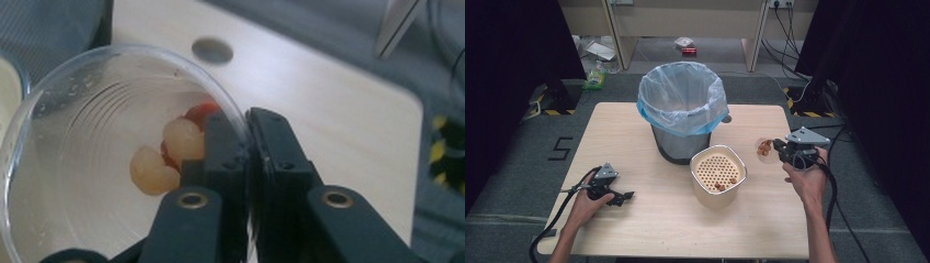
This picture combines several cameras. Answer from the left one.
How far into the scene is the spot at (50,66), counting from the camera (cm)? It's 29.9 centimetres away.
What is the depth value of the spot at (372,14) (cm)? Looks like 181.0 centimetres.
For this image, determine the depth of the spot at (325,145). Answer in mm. Around 380 millimetres.
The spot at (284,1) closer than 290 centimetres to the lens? yes
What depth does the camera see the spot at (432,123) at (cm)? Around 138.7 centimetres.
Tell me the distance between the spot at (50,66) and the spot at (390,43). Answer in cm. Around 153.3 centimetres, point to point.
